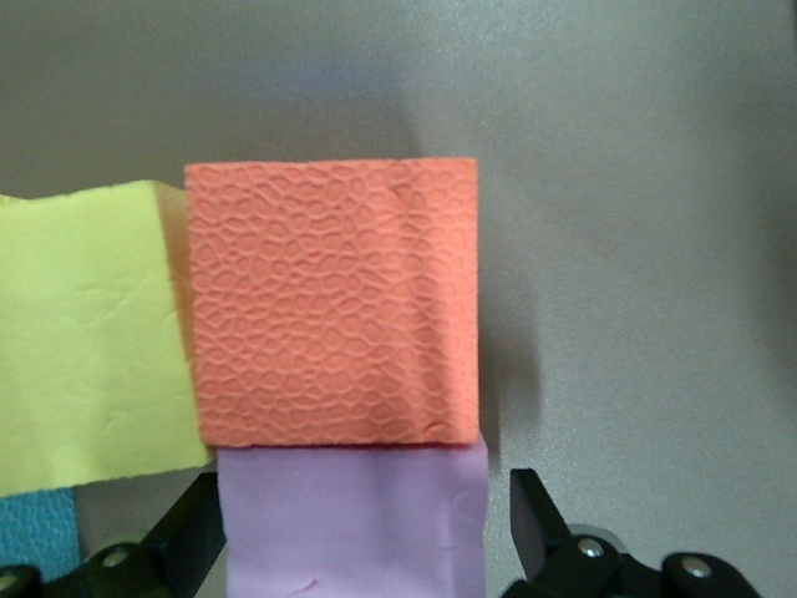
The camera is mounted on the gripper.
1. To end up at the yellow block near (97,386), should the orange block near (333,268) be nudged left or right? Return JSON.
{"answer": "left"}
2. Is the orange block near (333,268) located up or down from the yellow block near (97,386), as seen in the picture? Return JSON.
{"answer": "up"}
